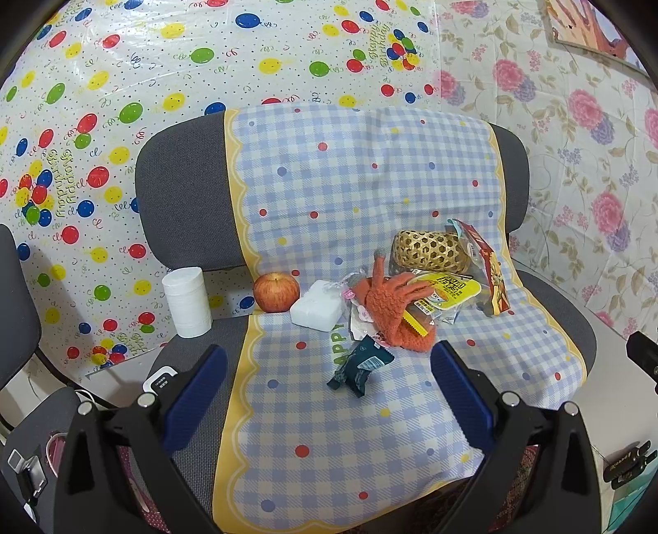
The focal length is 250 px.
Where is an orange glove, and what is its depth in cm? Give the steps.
Location: (387, 299)
Opposite edges: (378, 328), (419, 281)
Apparent size = sqrt((419 - 378)^2 + (328 - 281)^2) = 62 px
Actual size: about 9.0 cm
Distance from the camera = focal length * actual size / apparent size = 250 * 9.0 / 62 = 36.3 cm
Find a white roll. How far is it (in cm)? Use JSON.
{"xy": [184, 284], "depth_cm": 35.2}
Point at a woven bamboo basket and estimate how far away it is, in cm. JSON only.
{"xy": [426, 251], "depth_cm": 42.1}
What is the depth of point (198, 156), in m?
0.346
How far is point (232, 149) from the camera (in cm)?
35.7
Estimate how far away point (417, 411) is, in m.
0.256
